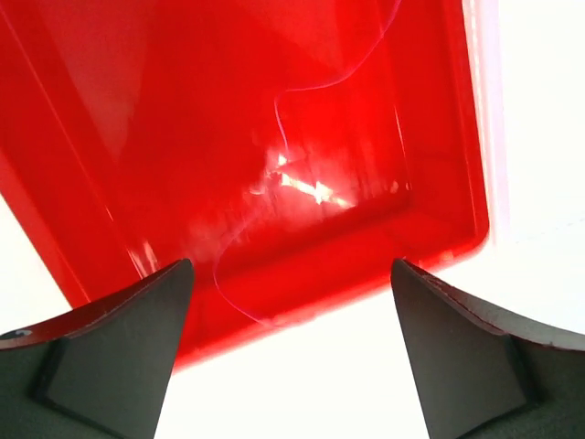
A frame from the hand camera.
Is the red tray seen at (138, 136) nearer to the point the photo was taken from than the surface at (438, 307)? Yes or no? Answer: no
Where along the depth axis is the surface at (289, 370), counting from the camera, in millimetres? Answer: 365 millimetres
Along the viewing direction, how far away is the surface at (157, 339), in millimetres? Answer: 110 millimetres
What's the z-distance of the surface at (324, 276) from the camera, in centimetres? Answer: 28.3 centimetres
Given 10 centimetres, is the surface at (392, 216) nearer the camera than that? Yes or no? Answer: no
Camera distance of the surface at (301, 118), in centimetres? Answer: 28.6 centimetres
